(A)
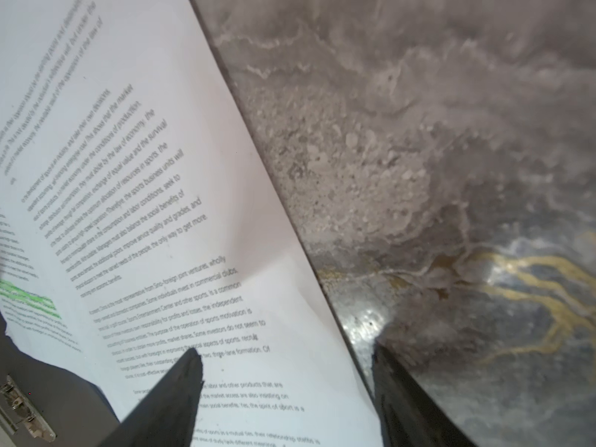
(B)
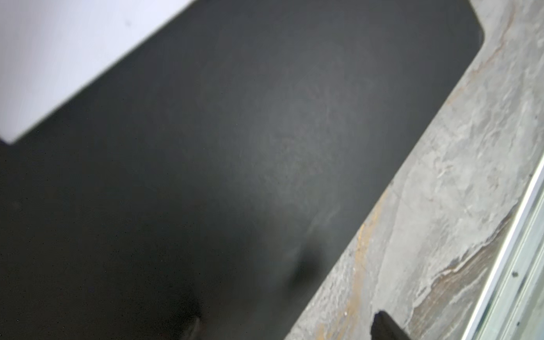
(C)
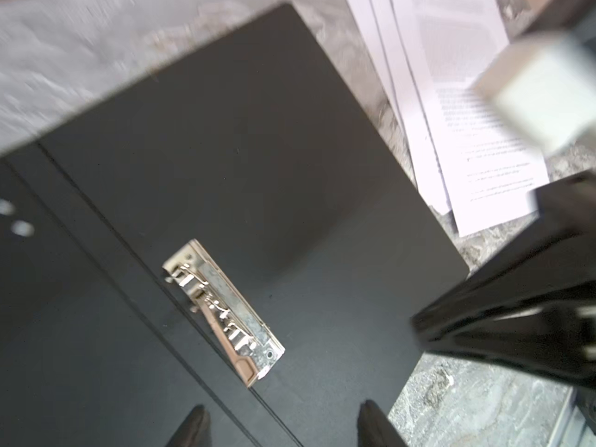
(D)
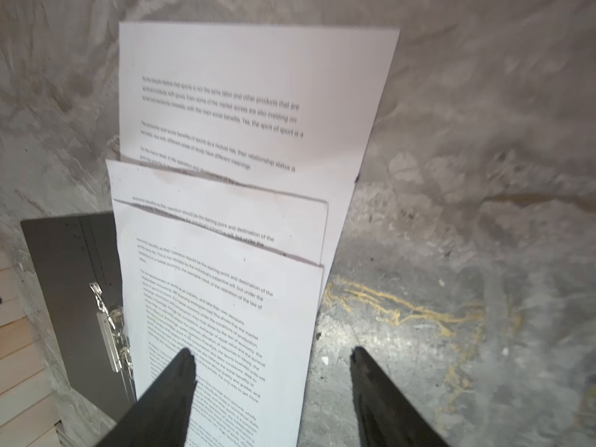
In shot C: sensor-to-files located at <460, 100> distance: 15 inches
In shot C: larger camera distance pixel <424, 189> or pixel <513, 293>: Pixel <424, 189>
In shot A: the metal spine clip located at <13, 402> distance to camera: 13 inches
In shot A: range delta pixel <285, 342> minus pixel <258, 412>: -1 inch
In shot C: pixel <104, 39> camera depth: 8 inches
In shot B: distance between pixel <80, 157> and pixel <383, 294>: 5 inches
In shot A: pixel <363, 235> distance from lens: 3 inches
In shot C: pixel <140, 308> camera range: 7 inches
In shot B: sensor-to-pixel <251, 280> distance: 4 inches
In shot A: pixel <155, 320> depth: 6 inches
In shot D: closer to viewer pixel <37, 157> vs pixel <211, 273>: Pixel <211, 273>
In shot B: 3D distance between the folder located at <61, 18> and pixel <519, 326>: 12 inches
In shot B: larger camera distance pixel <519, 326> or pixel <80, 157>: Pixel <519, 326>
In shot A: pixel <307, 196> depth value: 3 inches
